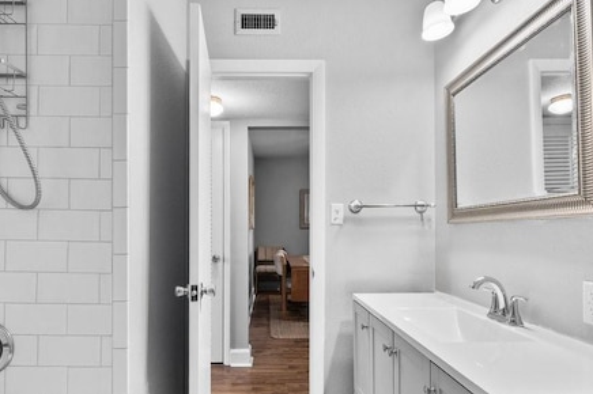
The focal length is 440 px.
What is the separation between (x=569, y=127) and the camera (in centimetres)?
134

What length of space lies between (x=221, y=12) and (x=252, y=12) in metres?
0.17

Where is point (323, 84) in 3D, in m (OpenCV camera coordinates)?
(0.14, -0.59, 2.36)

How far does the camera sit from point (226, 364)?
3.47 metres

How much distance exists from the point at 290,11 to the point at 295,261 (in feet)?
12.5

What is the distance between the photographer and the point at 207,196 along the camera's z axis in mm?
1992

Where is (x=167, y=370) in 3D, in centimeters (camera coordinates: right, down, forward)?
(-59, 80, 193)

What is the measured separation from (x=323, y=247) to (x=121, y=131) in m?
1.27

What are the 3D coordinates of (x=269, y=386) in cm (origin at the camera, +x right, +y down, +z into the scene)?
(-19, 136, 301)

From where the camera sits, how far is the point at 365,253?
7.68ft

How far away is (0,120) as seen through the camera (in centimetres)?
131

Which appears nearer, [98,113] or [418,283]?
[98,113]

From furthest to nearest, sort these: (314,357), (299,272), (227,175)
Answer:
(299,272) > (227,175) > (314,357)

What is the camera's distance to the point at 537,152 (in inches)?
58.8

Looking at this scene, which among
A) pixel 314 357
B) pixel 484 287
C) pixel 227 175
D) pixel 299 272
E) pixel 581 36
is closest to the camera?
pixel 581 36

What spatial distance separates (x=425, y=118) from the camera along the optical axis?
2411 mm

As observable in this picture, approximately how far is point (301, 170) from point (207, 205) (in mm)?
5988

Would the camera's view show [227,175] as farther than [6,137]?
Yes

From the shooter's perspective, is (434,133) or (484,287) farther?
(434,133)

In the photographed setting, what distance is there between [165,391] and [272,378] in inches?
58.0

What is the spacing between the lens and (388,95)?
2.41 metres

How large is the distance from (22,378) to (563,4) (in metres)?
1.99

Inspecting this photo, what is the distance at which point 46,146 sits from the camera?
134 centimetres
